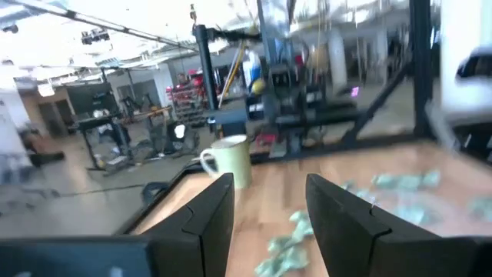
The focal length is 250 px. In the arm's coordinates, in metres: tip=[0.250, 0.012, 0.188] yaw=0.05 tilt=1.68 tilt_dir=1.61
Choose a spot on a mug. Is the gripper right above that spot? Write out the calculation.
Mug: at (227, 150)
Going straight down, the gripper lands: below the image
Offset right in the image ≈ -0.066 m
Offset up in the image ≈ 0.361 m
Image right, in the arm's axes = (cos(yaw), sin(yaw)) = (cos(0.05), sin(0.05)) = (0.999, 0.050)
Image up, in the arm's axes = (-sin(yaw), cos(yaw)) = (-0.050, 0.999)
Move = offset right × image right + offset up × image up = -0.066 × (0.999, 0.050) + 0.361 × (-0.050, 0.999) = (-0.084, 0.357) m
Goal = tip + move = (0.250, 0.012) + (-0.084, 0.357) = (0.166, 0.369) m
Length of the move = √((-0.084)² + 0.357²) = 0.367 m
Lined up (within 0.02 m)? 0.367 ≥ 0.02, so no
